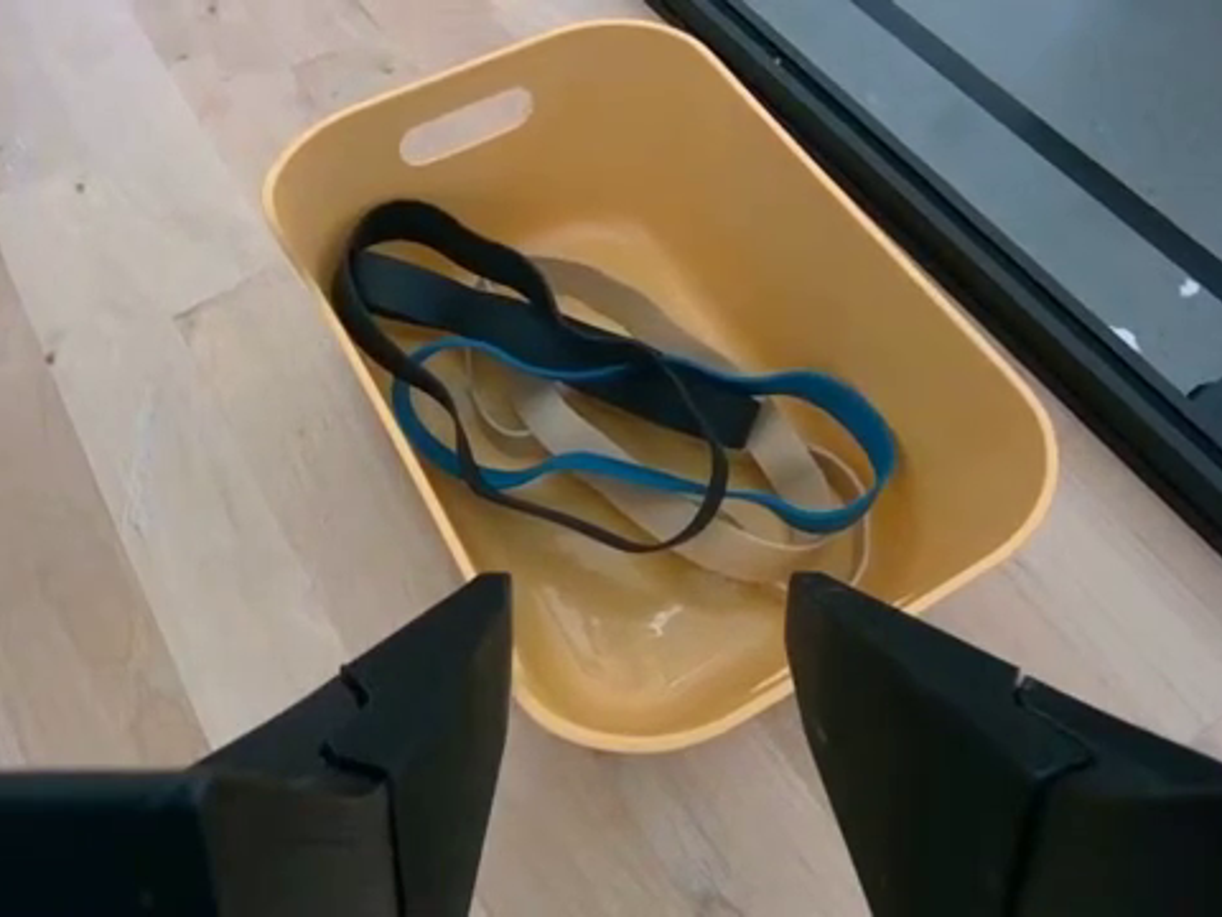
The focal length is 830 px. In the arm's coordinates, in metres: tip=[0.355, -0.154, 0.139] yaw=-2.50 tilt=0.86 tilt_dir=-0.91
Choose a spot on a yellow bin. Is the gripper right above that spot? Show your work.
Yellow bin: at (645, 179)
Where the gripper would land: (618, 769)
Gap right in the picture ≈ 0.013 m
Gap up in the picture ≈ 0.195 m
Picture right, in the arm's axes = (cos(yaw), sin(yaw)) = (cos(-2.50), sin(-2.50)) = (-0.801, -0.598)
Picture up, in the arm's axes = (-sin(yaw), cos(yaw)) = (0.598, -0.801)
Move = gap right × picture right + gap up × picture up = 0.013 × (-0.801, -0.598) + 0.195 × (0.598, -0.801) = (0.106, -0.164) m
New position = tip + move = (0.355, -0.154) + (0.106, -0.164) = (0.461, -0.318) m
Length of the move = √(0.106² + (-0.164)²) = 0.195 m
Lined up (within 0.02 m)? 0.195 ≥ 0.02, so no
